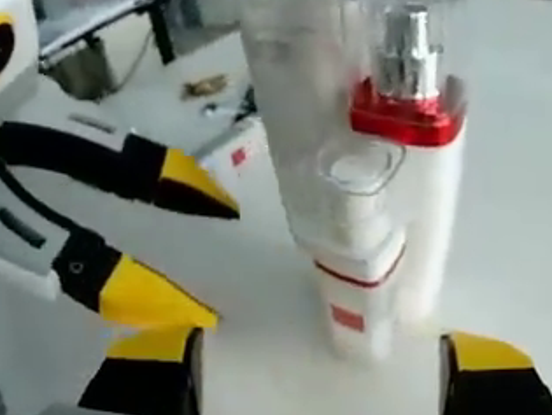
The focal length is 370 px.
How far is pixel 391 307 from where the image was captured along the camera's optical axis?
13.8cm

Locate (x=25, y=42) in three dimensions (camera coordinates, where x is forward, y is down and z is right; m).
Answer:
(0.121, -0.065, -0.111)

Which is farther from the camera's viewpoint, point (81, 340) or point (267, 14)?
point (81, 340)

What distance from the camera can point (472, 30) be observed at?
0.50 metres

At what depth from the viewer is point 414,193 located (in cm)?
12.0

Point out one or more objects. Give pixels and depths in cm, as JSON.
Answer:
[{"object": "tube", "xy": [288, 23], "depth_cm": 12.3}]

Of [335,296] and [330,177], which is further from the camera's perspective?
[335,296]

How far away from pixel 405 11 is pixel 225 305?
188mm

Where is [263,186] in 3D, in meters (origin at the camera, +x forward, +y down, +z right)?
(0.299, -0.017, -0.010)

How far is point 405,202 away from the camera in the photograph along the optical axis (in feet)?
0.40

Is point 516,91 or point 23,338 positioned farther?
point 516,91

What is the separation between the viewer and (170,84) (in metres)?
0.53

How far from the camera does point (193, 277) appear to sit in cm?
24.3

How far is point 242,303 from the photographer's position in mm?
220

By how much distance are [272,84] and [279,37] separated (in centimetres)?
2.1

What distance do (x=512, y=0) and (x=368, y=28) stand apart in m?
0.86

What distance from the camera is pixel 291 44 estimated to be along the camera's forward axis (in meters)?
0.13

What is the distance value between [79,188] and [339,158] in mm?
336
